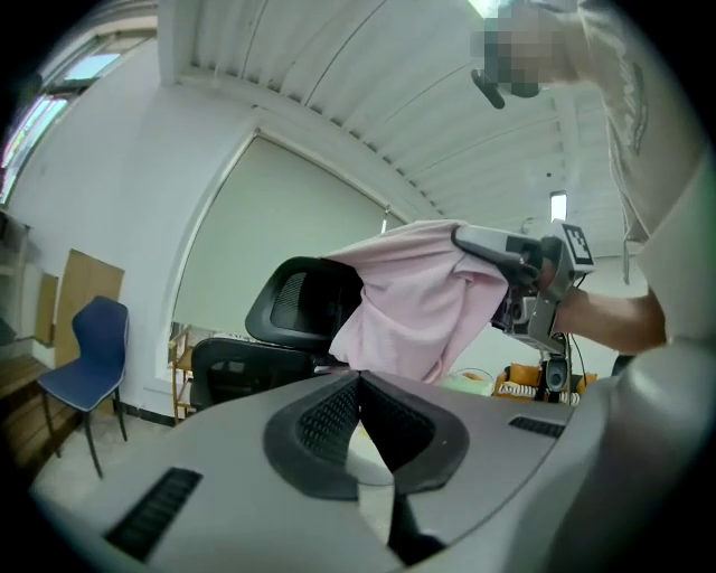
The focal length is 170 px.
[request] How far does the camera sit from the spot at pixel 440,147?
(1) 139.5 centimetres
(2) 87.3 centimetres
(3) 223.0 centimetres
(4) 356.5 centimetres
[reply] (1) 139.5 centimetres
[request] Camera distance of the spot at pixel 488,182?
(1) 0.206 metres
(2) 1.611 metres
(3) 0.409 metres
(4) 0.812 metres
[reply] (2) 1.611 metres
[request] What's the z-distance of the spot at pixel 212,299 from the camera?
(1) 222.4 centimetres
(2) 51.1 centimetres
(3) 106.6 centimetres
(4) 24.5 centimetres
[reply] (3) 106.6 centimetres
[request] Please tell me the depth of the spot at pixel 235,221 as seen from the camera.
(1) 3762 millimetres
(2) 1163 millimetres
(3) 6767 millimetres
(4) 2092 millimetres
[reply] (2) 1163 millimetres
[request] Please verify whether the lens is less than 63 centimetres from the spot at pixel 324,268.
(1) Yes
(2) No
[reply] (1) Yes
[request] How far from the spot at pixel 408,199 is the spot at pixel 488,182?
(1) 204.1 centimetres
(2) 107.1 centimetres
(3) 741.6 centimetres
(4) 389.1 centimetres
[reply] (2) 107.1 centimetres
